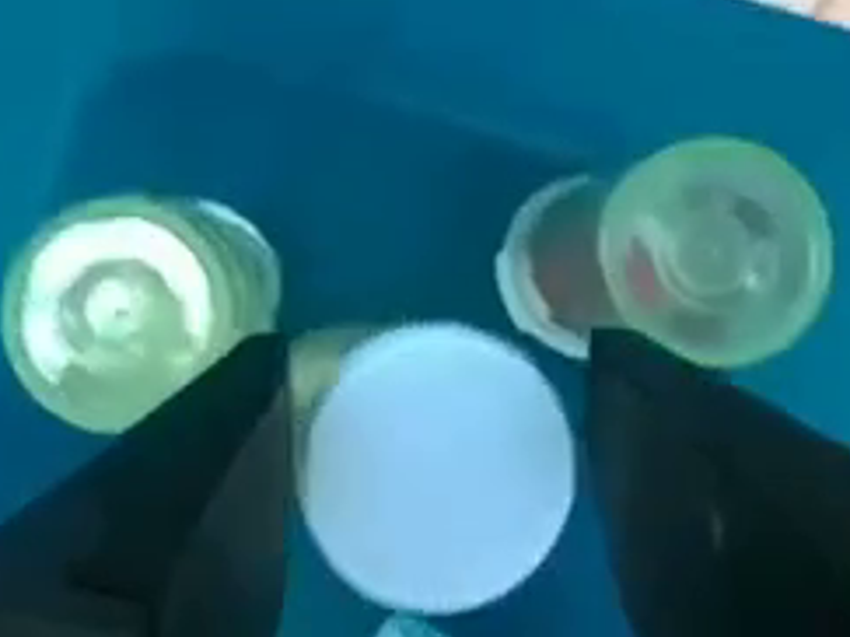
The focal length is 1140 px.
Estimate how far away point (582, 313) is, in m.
0.13
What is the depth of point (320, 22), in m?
0.17
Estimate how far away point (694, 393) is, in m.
0.09
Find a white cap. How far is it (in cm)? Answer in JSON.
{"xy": [435, 460], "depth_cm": 10.2}
